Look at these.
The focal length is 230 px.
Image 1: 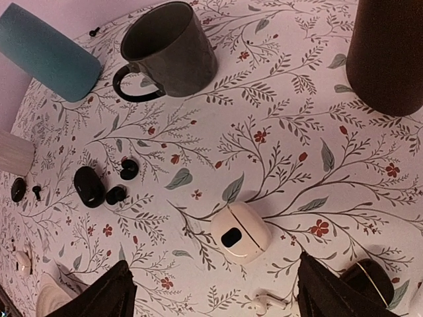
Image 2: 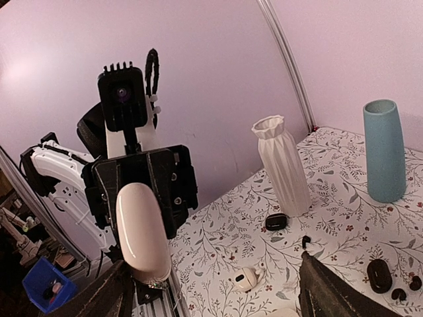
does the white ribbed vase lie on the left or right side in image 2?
right
